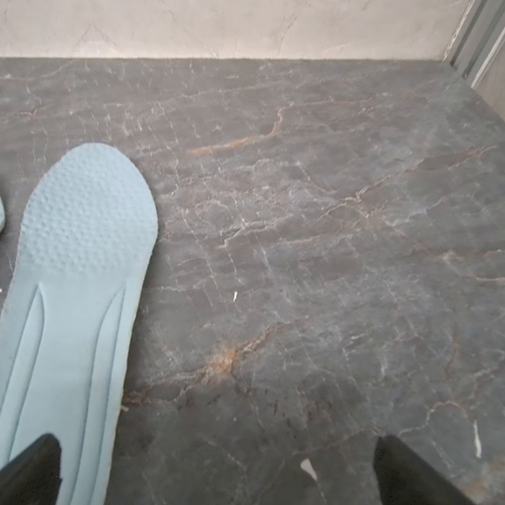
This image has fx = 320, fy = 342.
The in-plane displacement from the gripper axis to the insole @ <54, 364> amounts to 8 centimetres to the left and 2 centimetres down.
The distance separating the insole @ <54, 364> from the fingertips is 10 centimetres.
